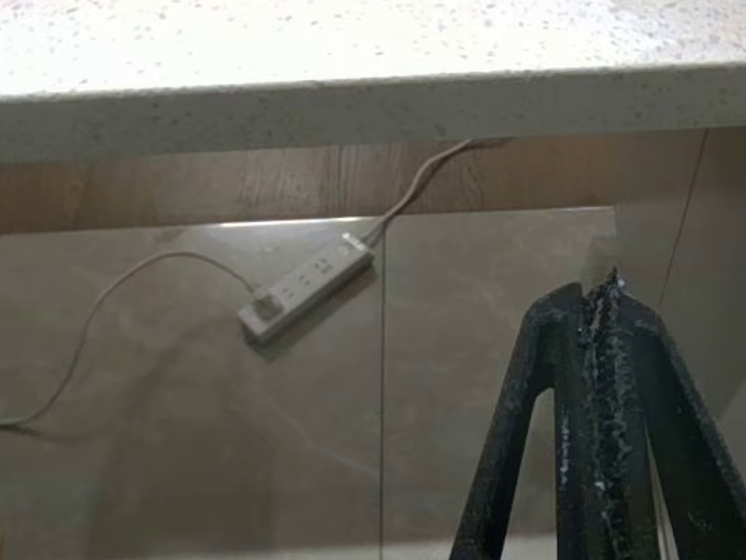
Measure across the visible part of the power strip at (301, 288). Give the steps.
Physical size ≈ 21.1 cm
Opposite edges: (246, 330), (361, 243)
Size in the image = sqrt((361 - 246)^2 + (330 - 243)^2) = 144 px
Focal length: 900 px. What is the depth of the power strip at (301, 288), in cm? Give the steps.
Depth = focal length * physical size / size in the image = 900 * 21.1 / 144 = 131.9 cm
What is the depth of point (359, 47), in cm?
36.8
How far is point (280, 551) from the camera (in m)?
1.124
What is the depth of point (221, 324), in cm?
129.1
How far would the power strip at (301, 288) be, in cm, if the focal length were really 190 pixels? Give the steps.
Depth = focal length * physical size / size in the image = 190 * 21.1 / 144 = 27.8 cm
